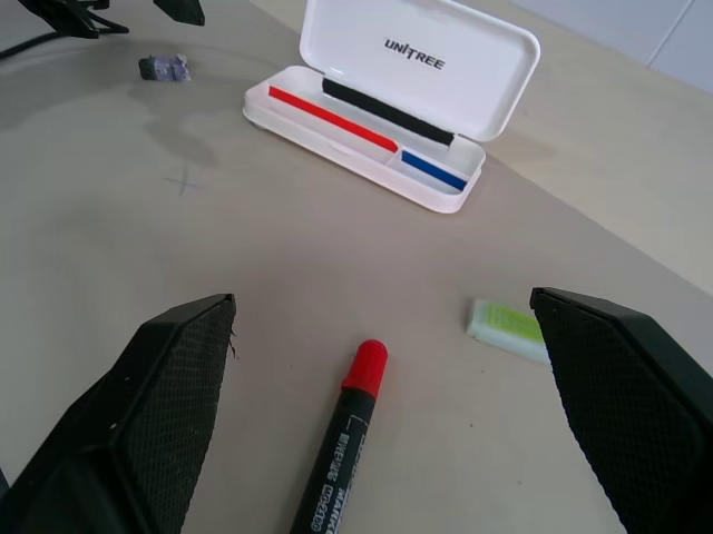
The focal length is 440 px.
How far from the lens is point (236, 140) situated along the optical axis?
0.352 m

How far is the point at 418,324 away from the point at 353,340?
43 millimetres

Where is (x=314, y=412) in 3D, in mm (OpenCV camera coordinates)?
(-19, 76, 227)

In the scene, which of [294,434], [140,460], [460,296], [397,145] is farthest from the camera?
[397,145]

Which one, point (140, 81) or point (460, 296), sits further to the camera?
point (140, 81)

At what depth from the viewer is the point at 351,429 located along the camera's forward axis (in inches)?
8.08

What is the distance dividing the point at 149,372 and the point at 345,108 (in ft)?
1.233

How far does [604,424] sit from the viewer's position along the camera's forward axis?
0.244 feet

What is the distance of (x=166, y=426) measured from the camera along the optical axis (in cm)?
6.6

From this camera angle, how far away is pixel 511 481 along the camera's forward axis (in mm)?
215

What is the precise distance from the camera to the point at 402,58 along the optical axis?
37.0cm

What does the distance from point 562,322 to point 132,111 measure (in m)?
0.377

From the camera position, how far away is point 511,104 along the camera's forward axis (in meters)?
0.355

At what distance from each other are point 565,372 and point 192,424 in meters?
0.072

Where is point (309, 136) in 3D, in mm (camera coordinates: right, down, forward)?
(-34, -102, 347)

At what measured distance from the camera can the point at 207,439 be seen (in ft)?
0.273

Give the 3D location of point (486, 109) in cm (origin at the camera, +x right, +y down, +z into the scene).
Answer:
(11.2, -13.0, 36.6)

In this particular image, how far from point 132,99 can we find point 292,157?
150 millimetres

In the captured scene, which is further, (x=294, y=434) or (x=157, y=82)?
(x=157, y=82)

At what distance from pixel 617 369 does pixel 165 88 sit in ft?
1.372

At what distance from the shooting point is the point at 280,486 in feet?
0.666

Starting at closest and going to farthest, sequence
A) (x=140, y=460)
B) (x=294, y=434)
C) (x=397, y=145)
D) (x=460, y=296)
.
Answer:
(x=140, y=460) → (x=294, y=434) → (x=460, y=296) → (x=397, y=145)
